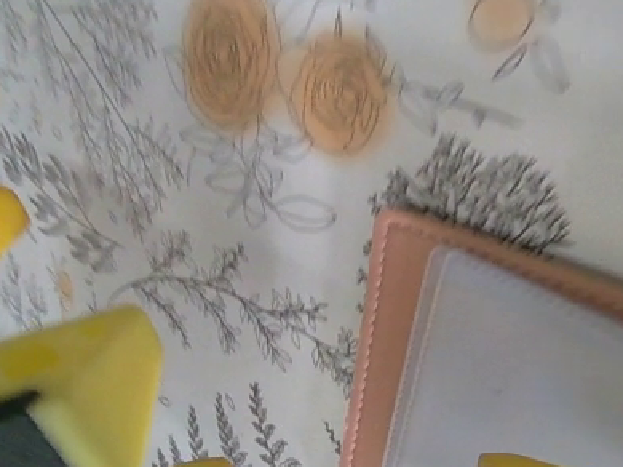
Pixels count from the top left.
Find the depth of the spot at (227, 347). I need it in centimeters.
About 19 cm.
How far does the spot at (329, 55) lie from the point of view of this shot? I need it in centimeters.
14 cm, roughly.
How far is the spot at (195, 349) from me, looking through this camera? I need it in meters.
0.20 m from the camera.
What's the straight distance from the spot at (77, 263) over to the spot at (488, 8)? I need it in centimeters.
About 19 cm apart.
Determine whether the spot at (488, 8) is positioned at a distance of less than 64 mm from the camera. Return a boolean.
false
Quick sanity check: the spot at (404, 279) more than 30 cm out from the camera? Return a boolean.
false
